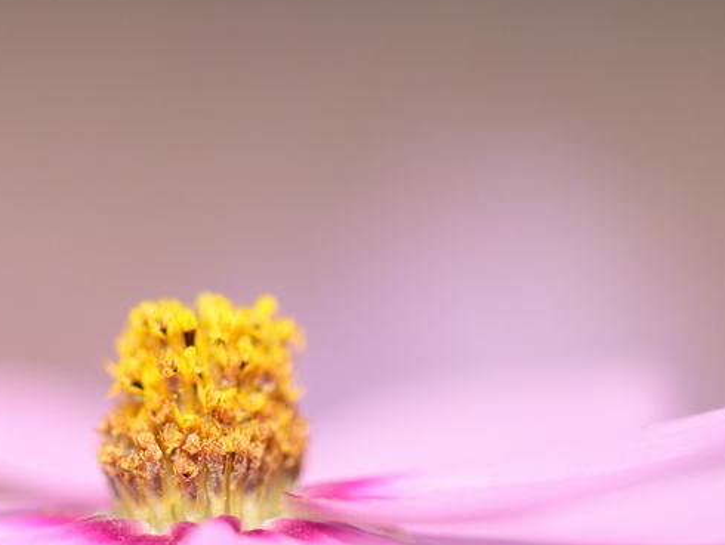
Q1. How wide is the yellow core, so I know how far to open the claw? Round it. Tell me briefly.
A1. Looks like 1cm.

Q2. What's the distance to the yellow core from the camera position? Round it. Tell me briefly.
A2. Approximately 10cm.

